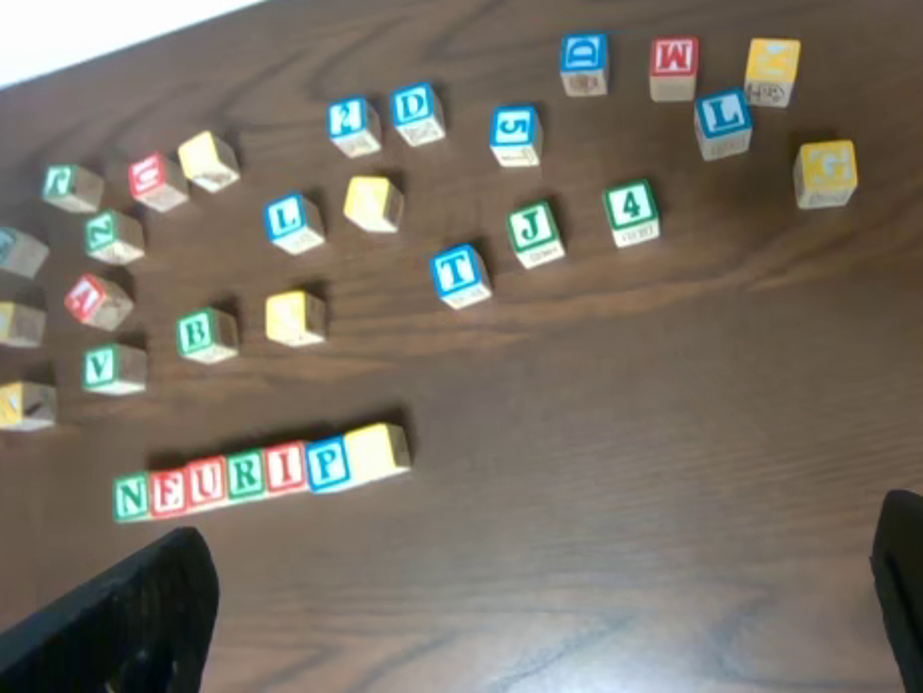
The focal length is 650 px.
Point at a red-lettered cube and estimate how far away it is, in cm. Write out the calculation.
Pixel: (157, 181)
Edges: (146, 160), (168, 209)
Apparent span = sqrt((168 - 146)**2 + (209 - 160)**2) = 54 px
Physical span ~ 4.1 cm
Depth = focal length * physical span / apparent span = 650 * 4.1 / 54 = 49.4 cm
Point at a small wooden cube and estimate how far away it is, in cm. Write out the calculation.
Pixel: (825, 173)
Edges: (795, 174), (857, 174)
Apparent span = 857 - 795 = 62 px
Physical span ~ 3.5 cm
Depth = focal length * physical span / apparent span = 650 * 3.5 / 62 = 36.7 cm
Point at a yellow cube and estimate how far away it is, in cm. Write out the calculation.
Pixel: (295, 310)
Edges: (267, 318), (324, 318)
Apparent span = 324 - 267 = 57 px
Physical span ~ 3.8 cm
Depth = focal length * physical span / apparent span = 650 * 3.8 / 57 = 43.3 cm
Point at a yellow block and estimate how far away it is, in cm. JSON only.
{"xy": [773, 53], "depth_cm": 41.8}
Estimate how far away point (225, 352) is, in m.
0.485
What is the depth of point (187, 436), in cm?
48.7
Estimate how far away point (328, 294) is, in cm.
48.7
